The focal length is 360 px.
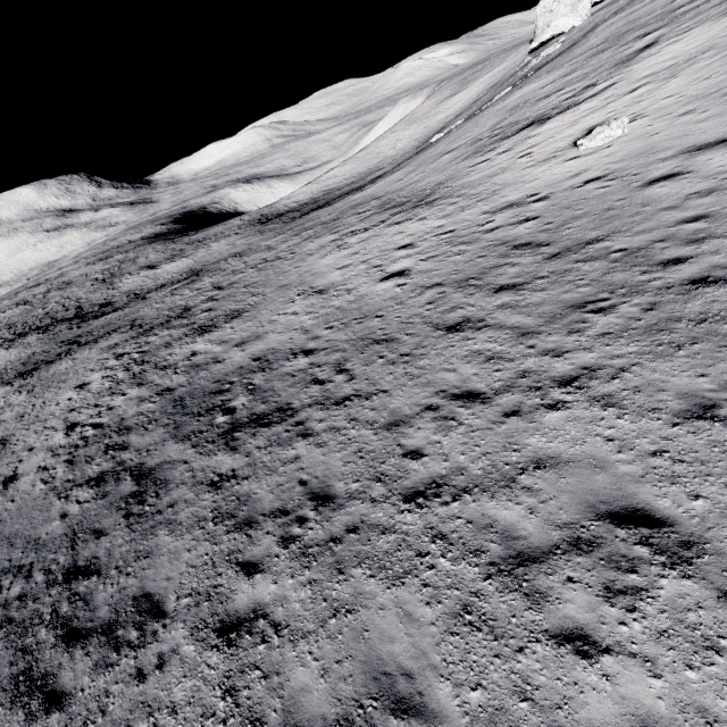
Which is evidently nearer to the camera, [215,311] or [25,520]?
[25,520]

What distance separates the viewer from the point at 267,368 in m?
14.5

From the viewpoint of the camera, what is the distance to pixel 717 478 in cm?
540

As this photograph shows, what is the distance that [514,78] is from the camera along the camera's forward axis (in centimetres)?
4578

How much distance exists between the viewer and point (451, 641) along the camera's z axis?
521 centimetres

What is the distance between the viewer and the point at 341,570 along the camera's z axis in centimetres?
667

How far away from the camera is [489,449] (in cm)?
741

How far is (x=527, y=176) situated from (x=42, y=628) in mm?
23615

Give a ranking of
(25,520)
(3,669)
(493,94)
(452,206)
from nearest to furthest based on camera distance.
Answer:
1. (3,669)
2. (25,520)
3. (452,206)
4. (493,94)

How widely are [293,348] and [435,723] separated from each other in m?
12.2

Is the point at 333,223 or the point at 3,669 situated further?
the point at 333,223

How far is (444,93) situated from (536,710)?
90179mm

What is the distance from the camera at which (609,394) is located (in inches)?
284

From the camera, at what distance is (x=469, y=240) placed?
51.4 ft

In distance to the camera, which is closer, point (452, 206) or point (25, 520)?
point (25, 520)

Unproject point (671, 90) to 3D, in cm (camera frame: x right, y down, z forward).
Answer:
(1400, -1240, 1650)

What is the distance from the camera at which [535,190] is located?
16.3m

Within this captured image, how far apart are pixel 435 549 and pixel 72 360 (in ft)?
103

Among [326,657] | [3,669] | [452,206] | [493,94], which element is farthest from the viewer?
[493,94]

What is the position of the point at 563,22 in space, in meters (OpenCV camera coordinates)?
(25.94, -44.17, 47.03)

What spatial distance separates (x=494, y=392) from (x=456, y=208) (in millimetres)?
14167

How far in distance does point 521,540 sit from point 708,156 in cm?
1419

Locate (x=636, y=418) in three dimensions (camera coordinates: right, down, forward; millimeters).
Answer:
(4964, 1001, 6605)
